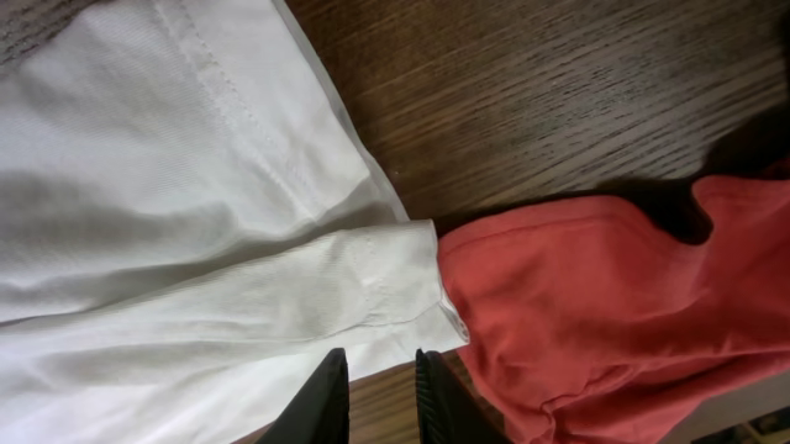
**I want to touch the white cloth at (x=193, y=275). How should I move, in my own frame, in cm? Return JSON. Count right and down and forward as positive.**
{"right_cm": -6.3, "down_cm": -0.2, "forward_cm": 3.6}

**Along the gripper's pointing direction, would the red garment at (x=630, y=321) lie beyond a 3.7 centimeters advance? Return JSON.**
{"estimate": true}

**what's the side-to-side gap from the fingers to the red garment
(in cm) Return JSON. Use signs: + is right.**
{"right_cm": 11.4}

